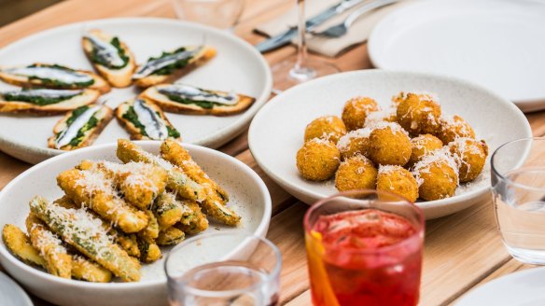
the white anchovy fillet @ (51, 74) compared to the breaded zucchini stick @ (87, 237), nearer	the breaded zucchini stick
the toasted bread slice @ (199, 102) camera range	118.1 cm
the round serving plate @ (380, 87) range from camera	112.6 cm
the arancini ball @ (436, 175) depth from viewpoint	94.9 cm
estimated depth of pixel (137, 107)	116.5 cm
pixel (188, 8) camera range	137.0 cm
